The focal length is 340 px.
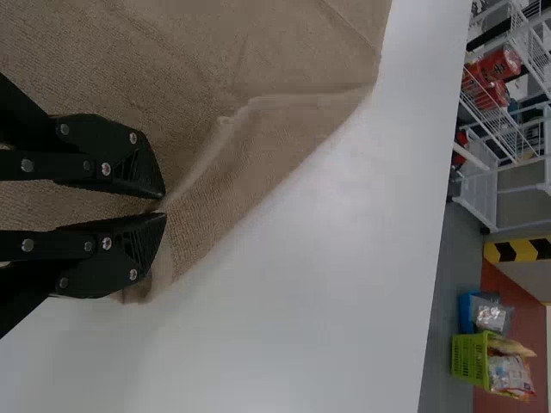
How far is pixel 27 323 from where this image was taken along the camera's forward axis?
194 millimetres

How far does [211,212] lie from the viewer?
0.876 feet

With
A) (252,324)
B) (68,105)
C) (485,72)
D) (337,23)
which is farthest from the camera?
(485,72)

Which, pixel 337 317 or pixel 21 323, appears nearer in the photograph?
pixel 21 323

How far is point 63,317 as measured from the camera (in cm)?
20.4

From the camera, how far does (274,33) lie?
34.9 centimetres

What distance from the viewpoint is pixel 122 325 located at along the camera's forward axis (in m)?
0.220

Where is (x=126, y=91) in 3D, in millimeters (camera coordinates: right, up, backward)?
(-115, 85, -254)

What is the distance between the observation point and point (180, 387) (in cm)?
23.1

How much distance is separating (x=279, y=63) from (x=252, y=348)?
0.272m

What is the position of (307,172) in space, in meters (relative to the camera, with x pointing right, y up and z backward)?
(0.028, 0.032, -0.337)

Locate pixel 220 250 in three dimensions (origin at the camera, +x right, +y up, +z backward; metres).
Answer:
(-0.046, -0.037, -0.269)

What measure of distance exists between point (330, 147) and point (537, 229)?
6.707 feet

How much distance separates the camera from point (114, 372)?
212mm

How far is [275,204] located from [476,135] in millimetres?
2091

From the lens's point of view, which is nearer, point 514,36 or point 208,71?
point 208,71

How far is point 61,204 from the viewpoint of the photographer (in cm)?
21.5

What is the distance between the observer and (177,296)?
24.3 centimetres

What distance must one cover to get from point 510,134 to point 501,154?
256 millimetres

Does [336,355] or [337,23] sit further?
[337,23]

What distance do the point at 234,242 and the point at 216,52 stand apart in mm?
171

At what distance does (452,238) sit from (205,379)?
1969mm

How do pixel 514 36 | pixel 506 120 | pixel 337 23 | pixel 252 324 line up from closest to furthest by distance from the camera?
pixel 252 324, pixel 337 23, pixel 514 36, pixel 506 120
